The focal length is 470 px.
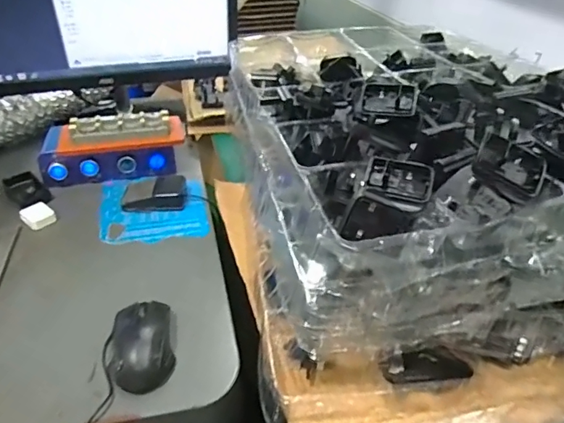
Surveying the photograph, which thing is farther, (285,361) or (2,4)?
(2,4)

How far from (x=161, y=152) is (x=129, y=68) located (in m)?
0.153

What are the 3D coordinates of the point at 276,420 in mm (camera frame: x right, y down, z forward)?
(-5, 180, 423)

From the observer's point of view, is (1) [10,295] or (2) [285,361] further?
(1) [10,295]

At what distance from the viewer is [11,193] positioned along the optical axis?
0.737 metres

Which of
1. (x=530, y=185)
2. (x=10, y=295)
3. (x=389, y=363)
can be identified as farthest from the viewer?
(x=10, y=295)

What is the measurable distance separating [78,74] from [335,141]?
542mm

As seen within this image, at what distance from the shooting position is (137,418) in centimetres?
45.5

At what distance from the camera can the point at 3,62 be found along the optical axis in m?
0.757

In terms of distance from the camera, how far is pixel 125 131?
0.760 meters

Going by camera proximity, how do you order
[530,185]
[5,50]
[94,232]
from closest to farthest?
[530,185] → [94,232] → [5,50]

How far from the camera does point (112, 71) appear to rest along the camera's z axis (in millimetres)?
779

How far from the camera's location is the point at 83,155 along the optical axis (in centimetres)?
75.3

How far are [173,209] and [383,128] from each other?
15.40 inches

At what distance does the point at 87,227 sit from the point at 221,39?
38.8 centimetres

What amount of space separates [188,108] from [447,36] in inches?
19.47

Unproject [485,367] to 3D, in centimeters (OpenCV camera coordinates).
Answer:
(18.1, 13.8, 44.2)

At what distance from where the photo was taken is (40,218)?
0.681m

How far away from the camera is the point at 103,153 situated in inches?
29.63

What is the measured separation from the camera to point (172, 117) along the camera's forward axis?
0.801 metres

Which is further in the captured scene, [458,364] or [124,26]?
[124,26]

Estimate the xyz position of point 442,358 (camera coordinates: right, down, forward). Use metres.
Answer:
(0.139, 0.127, 0.430)

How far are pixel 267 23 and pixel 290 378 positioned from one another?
126.5cm
